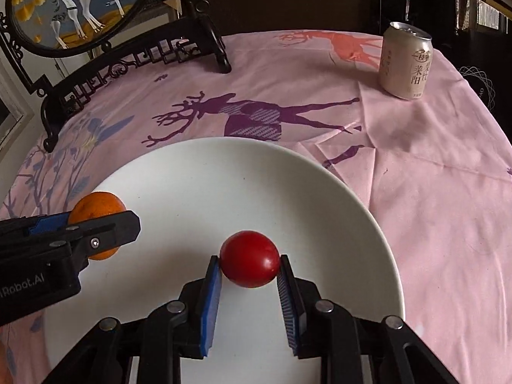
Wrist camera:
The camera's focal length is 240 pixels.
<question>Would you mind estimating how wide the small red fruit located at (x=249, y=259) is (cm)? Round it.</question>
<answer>I'd estimate 3 centimeters.</answer>
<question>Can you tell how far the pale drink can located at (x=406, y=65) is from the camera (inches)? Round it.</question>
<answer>7 inches.</answer>
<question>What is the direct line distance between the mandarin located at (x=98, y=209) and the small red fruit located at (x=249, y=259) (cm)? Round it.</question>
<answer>10 centimeters</answer>
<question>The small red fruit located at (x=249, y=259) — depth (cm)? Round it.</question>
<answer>11 centimeters or so.</answer>
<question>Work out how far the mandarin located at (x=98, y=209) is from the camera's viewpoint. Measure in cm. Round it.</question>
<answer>Estimated at 12 centimeters.</answer>
